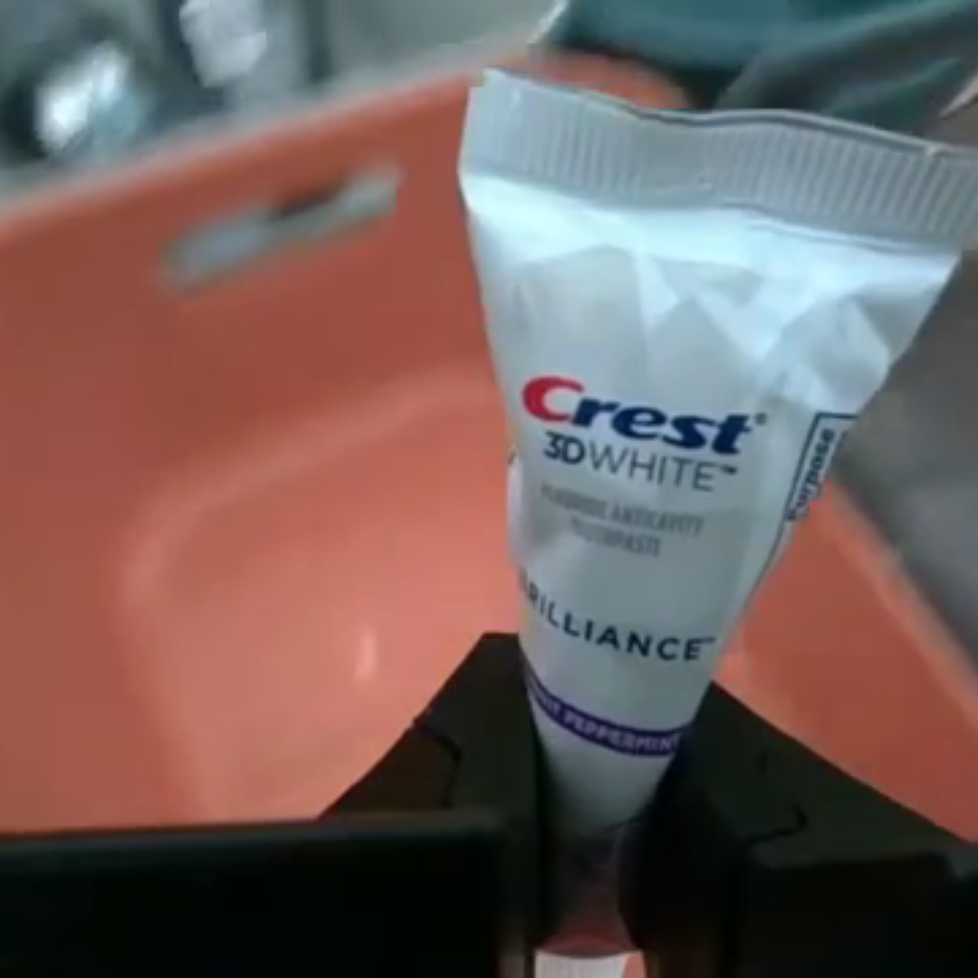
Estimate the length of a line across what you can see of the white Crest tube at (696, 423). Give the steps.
Actual size ≈ 5.6 cm
Edge pixels: (645, 803), (739, 114)
Apparent size = √((739 − 645)² + (803 − 114)²) = 695 px
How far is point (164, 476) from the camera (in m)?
0.189
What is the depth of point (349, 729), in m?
0.181
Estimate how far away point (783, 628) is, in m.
0.174
